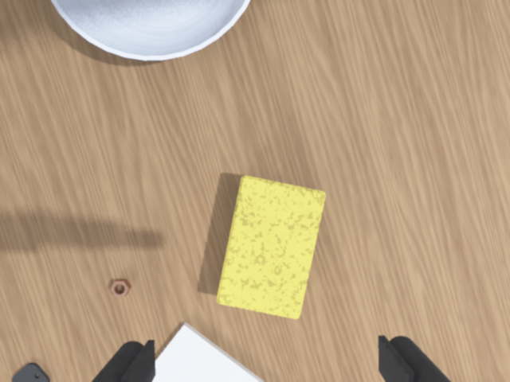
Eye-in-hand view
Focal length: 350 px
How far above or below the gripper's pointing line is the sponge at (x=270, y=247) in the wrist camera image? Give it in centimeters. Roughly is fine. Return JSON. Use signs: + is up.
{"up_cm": 1}

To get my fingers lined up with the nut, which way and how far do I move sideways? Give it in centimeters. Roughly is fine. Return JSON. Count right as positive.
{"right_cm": -12}

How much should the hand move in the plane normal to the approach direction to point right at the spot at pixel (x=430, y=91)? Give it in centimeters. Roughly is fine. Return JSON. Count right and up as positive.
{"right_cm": 14, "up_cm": 13}

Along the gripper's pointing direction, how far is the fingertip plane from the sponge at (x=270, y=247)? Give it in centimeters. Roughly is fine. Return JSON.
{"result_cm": 14}

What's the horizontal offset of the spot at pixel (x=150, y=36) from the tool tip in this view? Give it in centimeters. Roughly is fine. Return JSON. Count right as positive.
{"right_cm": -9}

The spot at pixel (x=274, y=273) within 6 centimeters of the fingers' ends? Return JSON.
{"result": false}

